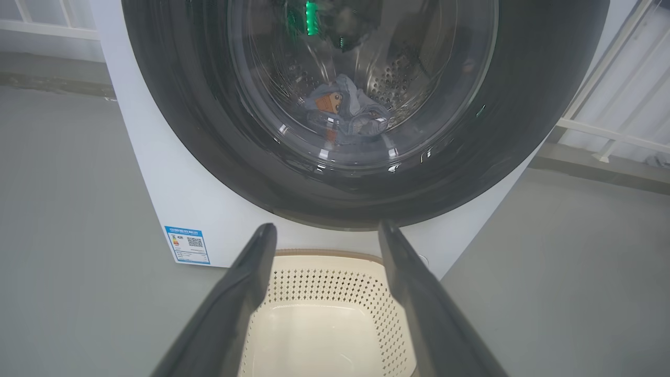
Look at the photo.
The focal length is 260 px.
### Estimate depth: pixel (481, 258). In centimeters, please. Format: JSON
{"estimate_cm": 68.9}

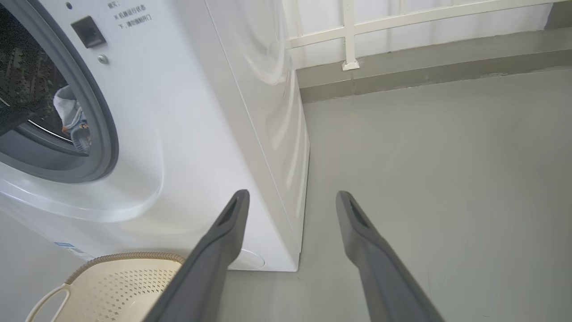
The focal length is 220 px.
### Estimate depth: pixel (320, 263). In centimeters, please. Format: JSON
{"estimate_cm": 40.1}

